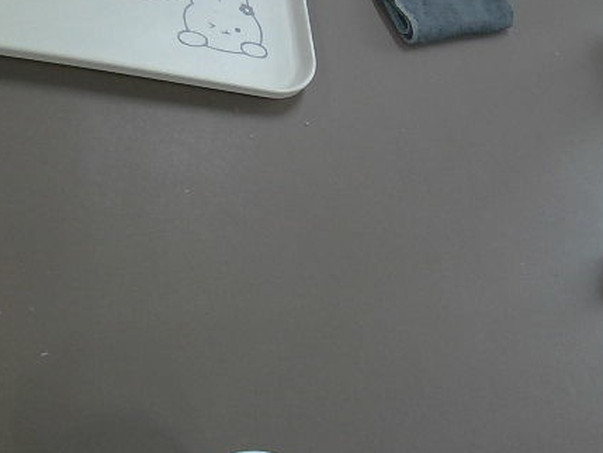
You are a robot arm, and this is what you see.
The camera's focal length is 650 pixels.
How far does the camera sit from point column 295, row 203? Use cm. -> About 39.2 cm.
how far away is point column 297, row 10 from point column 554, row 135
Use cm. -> My estimate is 22.6 cm.
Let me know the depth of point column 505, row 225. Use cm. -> 45.6 cm, roughly.
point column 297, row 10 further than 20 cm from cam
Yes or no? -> Yes.
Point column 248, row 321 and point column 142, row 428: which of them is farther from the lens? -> My answer is point column 248, row 321.
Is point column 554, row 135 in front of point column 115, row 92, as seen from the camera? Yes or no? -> No.
